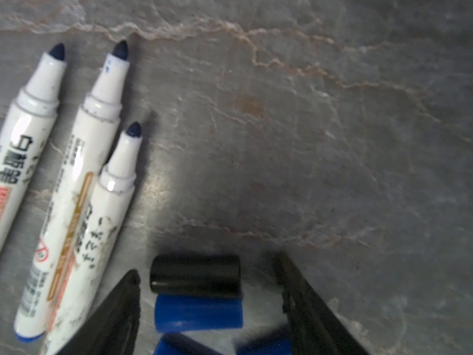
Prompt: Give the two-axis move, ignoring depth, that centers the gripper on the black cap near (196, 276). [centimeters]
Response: left by 0.5 cm; up by 0.4 cm

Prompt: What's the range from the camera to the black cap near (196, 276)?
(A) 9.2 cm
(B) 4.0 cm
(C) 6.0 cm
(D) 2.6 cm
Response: (A) 9.2 cm

